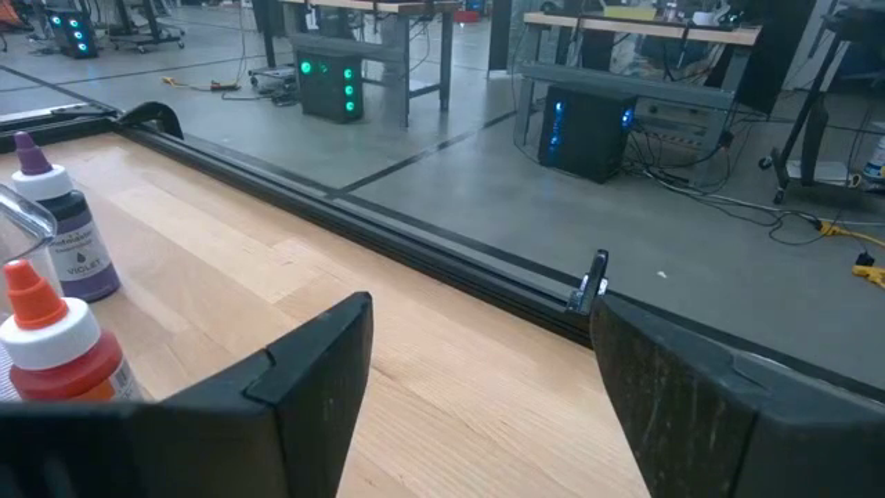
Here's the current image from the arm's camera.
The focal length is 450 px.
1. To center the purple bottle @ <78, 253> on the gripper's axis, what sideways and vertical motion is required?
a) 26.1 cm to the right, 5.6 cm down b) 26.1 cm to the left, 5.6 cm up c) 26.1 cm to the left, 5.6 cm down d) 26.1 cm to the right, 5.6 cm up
c
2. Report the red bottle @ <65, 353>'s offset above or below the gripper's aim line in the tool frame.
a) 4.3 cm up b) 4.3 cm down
b
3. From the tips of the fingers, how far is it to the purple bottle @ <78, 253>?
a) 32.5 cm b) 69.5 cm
a
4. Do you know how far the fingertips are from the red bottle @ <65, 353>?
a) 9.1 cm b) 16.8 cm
b
